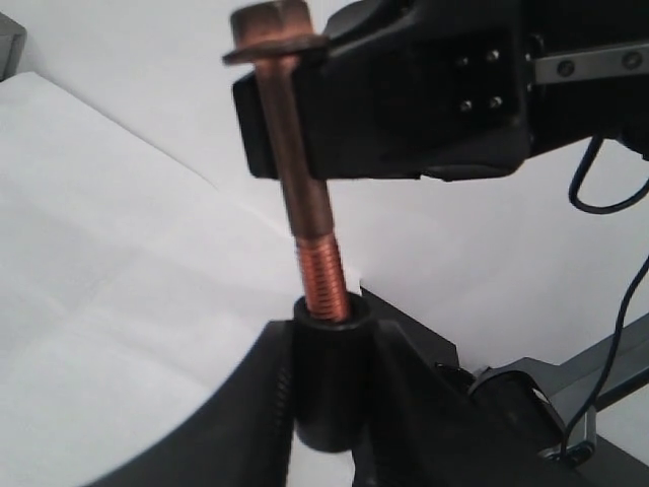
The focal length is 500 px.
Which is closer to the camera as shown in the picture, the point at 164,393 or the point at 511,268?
the point at 164,393

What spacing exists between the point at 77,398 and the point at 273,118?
15.17 inches

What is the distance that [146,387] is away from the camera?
434 millimetres

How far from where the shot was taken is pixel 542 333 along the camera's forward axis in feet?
2.422

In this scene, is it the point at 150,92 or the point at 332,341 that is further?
the point at 150,92

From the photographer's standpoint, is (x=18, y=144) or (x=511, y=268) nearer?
(x=18, y=144)

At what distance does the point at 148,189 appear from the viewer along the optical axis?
671 millimetres

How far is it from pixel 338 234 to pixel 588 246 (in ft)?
1.114

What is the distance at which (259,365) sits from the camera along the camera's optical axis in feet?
0.300

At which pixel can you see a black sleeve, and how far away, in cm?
[330, 390], 10.4 cm

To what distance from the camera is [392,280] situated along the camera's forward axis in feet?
2.512

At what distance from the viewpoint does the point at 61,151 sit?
0.634 m

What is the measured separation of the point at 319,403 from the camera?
0.346ft

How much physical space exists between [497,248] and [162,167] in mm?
491

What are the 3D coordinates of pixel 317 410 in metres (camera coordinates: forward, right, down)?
(0.106, -0.002, 0.040)

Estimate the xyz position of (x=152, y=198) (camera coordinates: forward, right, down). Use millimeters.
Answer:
(660, -227, -31)

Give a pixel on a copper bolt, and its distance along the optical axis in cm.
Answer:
(292,163), 9.4 cm

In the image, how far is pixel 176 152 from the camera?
0.757 metres

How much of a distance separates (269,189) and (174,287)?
0.249 metres
